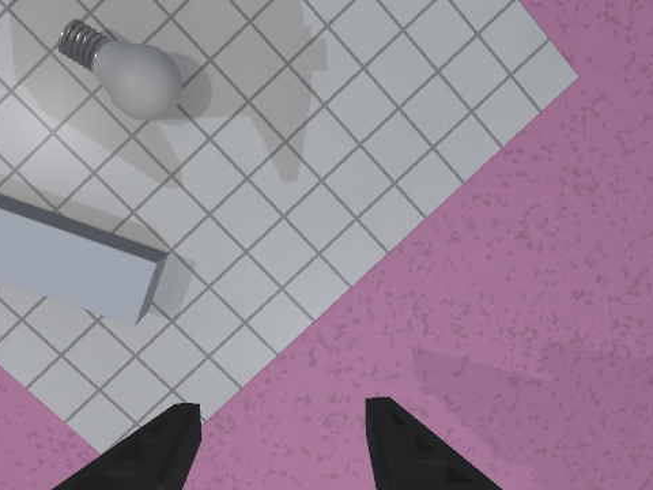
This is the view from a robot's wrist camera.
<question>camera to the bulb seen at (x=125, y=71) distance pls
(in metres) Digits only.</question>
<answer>0.225</answer>
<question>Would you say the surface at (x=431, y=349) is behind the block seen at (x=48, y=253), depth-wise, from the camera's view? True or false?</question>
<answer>true</answer>
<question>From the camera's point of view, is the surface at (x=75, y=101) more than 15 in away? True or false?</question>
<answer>false</answer>
